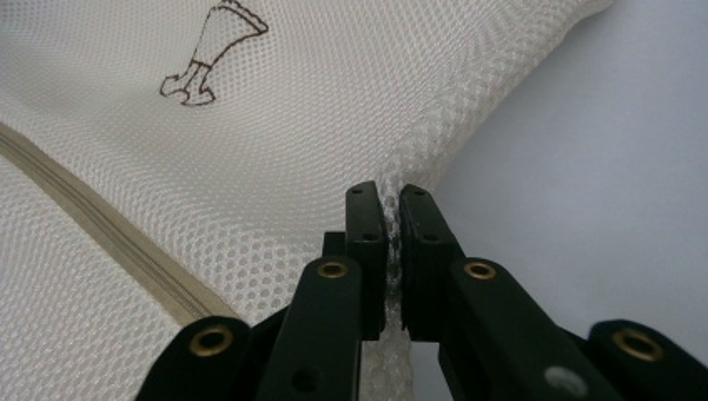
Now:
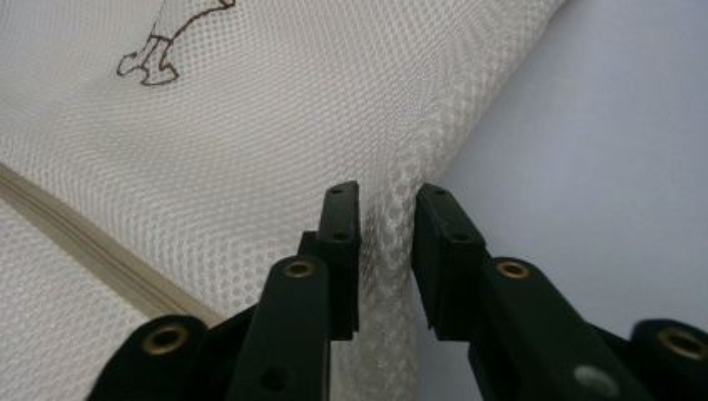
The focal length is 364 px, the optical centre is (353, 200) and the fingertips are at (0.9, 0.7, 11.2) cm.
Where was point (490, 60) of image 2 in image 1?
[497, 61]
